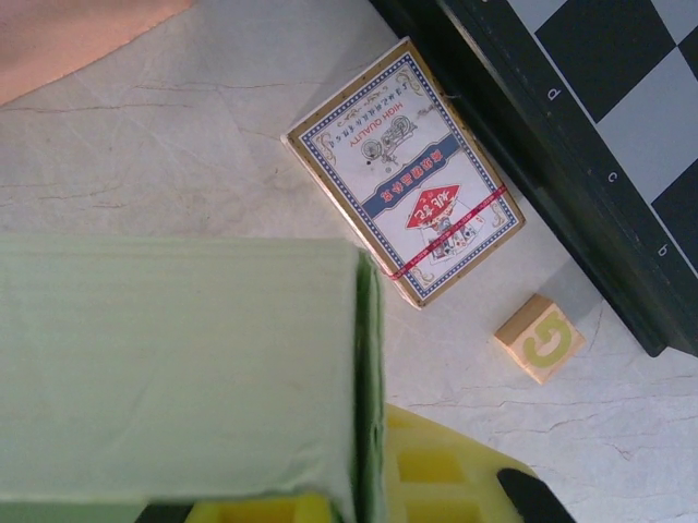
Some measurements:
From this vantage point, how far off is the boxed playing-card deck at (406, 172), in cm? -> Approx. 16.5 cm
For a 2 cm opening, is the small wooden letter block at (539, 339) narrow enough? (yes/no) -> No
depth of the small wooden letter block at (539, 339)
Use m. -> Approx. 0.197 m
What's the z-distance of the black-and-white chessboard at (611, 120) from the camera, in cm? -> Approx. 15.2 cm
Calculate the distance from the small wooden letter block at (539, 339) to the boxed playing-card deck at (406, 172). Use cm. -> Approx. 10.1 cm
